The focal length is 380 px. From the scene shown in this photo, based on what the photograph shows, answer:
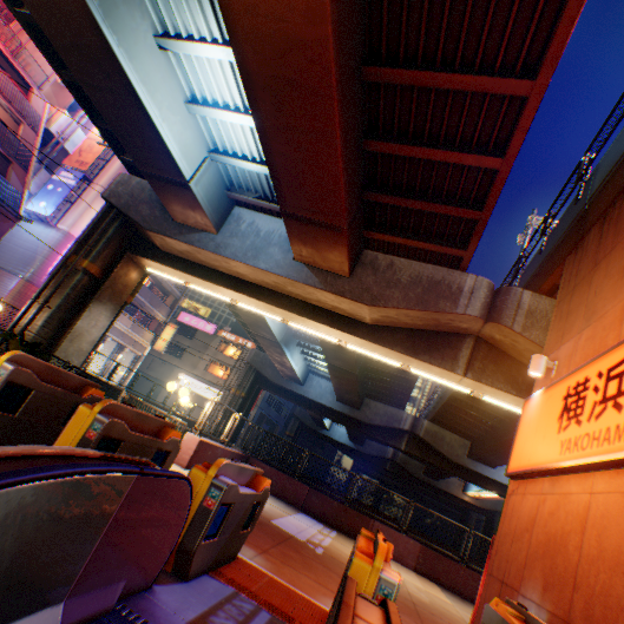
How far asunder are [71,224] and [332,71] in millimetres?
28416

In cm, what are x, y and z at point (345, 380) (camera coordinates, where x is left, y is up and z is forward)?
(-224, -471, 2578)

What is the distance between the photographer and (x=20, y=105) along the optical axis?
25.7m

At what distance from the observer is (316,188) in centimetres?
969

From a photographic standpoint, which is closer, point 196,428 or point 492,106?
point 492,106

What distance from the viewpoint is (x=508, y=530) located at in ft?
22.2

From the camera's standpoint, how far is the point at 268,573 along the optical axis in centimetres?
535

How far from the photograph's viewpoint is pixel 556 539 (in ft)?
16.8

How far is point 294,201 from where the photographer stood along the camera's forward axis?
416 inches

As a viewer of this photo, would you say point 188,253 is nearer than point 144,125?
No

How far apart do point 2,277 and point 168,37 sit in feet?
84.2

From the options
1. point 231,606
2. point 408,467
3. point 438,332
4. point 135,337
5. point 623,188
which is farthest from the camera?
point 408,467

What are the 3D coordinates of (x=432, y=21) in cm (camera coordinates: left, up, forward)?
(-218, 527, 705)

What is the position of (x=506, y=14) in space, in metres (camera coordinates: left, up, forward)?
(-3.30, 5.04, 6.60)

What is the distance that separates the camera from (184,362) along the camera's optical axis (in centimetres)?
4986

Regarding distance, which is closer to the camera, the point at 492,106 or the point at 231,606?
the point at 231,606

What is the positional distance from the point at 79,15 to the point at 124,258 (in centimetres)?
967

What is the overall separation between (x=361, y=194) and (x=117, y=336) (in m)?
32.3

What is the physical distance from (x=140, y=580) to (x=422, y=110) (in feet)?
31.3

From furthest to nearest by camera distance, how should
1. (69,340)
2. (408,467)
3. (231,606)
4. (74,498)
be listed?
(408,467), (69,340), (231,606), (74,498)

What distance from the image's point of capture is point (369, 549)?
4150 millimetres

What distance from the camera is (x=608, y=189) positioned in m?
8.78

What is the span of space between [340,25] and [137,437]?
285 inches
